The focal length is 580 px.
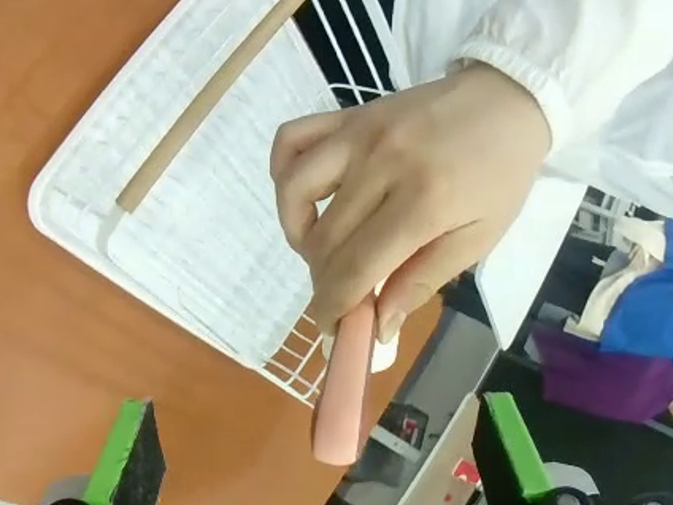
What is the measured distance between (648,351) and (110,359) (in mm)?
2247

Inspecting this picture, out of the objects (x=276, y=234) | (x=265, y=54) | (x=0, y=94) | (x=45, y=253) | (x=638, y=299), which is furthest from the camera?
(x=638, y=299)

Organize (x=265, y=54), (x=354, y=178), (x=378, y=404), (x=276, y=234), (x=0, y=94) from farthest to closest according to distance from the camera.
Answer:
(x=378, y=404) → (x=276, y=234) → (x=265, y=54) → (x=0, y=94) → (x=354, y=178)

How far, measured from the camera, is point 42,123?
0.41m

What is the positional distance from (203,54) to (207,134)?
8.0cm

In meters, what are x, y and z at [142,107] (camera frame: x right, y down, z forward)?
(-0.170, -0.128, 0.474)

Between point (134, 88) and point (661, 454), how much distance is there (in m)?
4.99

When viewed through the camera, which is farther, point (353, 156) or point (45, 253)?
point (45, 253)

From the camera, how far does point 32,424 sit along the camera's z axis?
491 millimetres

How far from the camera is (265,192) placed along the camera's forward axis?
2.128 feet

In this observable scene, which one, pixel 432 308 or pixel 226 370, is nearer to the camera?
pixel 226 370

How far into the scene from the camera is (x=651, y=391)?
260.4 centimetres

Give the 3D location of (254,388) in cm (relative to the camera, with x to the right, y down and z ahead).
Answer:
(-11.2, 18.7, 77.2)

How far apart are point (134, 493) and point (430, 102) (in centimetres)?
22.2

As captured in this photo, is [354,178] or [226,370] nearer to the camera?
[354,178]

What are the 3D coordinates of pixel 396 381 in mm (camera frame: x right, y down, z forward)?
(125, 268, 1170)

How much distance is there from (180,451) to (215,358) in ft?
0.45

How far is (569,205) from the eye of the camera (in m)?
1.68

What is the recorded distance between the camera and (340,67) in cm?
68.1

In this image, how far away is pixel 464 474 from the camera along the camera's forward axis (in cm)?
225.7

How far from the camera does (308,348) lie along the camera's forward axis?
2.796 feet

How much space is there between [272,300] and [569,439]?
4.55m

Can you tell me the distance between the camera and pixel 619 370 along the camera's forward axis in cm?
262.8
